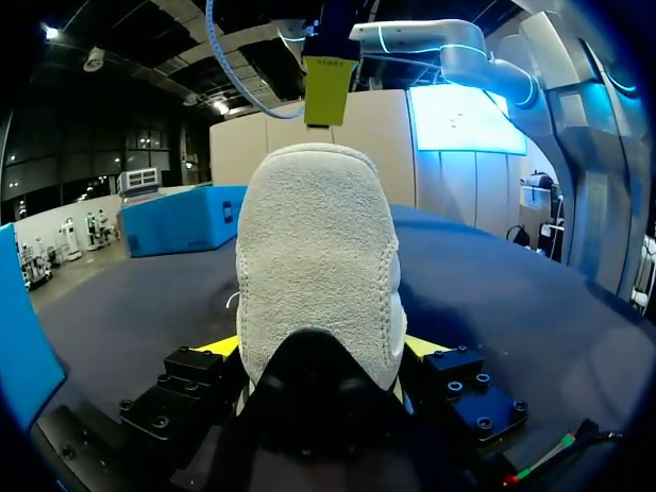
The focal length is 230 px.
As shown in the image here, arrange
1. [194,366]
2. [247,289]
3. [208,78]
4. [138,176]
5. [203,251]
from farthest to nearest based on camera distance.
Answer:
[208,78]
[138,176]
[203,251]
[247,289]
[194,366]

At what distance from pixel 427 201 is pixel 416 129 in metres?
0.759

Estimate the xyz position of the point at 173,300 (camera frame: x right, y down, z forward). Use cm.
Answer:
(-19.2, 6.6, 22.7)

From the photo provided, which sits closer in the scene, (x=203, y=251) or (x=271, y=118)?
(x=203, y=251)

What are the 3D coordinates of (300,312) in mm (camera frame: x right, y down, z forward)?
(-10, 25, 82)

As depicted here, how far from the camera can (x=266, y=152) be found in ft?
7.738

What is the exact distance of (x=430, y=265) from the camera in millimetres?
293

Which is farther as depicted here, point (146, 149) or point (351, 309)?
point (146, 149)

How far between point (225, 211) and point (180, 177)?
20.908ft

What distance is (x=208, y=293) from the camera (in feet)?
0.809

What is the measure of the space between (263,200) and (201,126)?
298.48 inches

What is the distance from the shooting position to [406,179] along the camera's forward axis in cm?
211.6

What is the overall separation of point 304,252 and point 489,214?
279.6 cm

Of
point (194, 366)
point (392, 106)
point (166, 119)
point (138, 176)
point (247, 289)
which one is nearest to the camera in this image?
point (194, 366)

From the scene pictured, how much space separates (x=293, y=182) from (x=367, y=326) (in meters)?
0.064

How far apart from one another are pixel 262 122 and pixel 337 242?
2729mm

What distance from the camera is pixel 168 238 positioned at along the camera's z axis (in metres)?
0.441

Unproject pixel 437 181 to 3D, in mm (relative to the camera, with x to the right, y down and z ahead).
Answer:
(1140, -680, 2080)

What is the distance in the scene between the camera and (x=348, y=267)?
0.085 m

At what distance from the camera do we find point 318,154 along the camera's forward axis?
0.090 meters

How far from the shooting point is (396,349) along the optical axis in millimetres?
82

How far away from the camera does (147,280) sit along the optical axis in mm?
292
